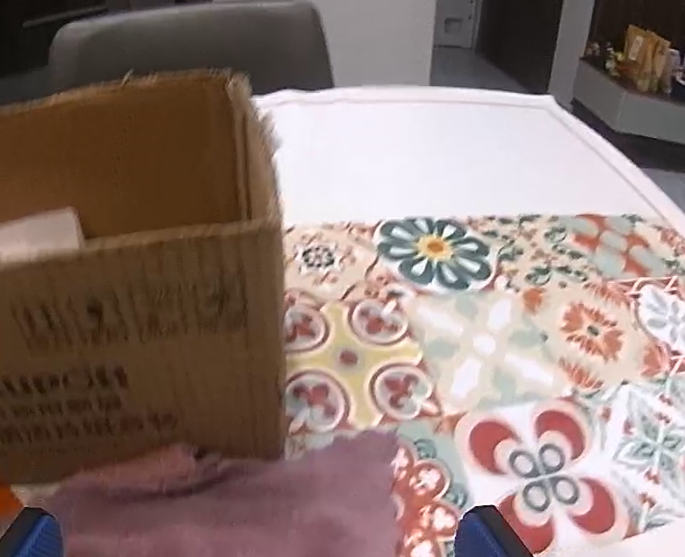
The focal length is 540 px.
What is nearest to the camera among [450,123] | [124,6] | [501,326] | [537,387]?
[537,387]

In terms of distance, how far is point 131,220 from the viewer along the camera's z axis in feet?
1.033

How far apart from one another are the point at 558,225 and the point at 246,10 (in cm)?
47.2

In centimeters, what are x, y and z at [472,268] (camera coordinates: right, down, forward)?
(9.9, -0.9, 40.7)

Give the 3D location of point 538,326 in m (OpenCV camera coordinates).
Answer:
(0.139, 0.030, 0.365)

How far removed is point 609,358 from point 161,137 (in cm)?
32.3

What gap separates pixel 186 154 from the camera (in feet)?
0.972

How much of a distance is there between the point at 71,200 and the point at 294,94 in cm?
41.2

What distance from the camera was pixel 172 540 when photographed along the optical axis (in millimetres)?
217

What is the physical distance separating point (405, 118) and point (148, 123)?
40.1 centimetres

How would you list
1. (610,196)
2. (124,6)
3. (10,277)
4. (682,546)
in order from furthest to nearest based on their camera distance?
(124,6) → (610,196) → (682,546) → (10,277)

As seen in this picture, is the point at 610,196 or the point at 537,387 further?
the point at 610,196

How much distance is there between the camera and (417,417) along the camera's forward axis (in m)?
0.299

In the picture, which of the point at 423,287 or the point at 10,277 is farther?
the point at 423,287

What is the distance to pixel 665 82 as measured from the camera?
211.5 cm

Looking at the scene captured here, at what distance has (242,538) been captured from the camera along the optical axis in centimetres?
22.5

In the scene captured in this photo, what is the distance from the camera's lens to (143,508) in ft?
0.752

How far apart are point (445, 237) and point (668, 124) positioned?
2.369 m

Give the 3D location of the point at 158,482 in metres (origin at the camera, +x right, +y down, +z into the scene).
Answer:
(-0.085, 0.094, 0.229)

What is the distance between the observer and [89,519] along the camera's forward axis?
8.66 inches

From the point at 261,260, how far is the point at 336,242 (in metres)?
0.245

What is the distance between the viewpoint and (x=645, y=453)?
288mm

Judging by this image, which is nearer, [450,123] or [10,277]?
[10,277]
